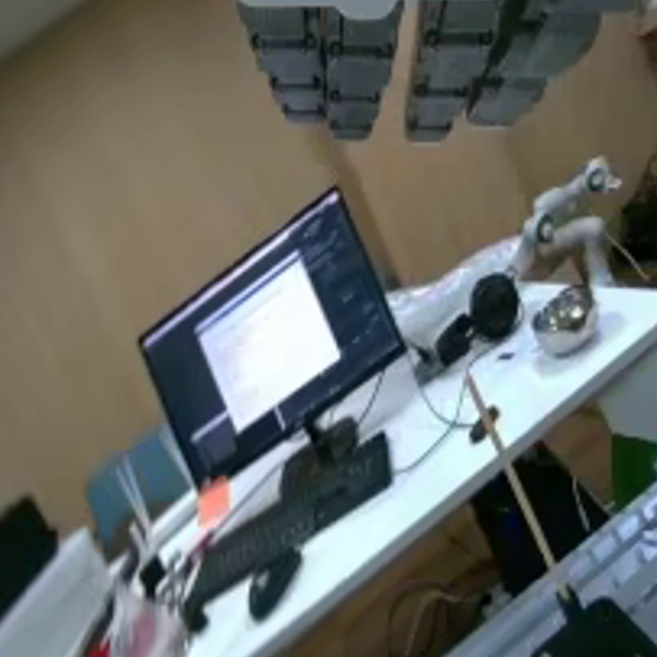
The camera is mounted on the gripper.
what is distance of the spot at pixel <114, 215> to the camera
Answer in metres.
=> roughly 2.641 m
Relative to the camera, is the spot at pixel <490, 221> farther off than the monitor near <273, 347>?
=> yes
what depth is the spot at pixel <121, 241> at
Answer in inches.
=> roughly 104.6 in
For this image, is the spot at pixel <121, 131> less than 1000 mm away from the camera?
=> no
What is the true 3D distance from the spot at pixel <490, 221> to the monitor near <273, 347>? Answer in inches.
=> roughly 78.8 in
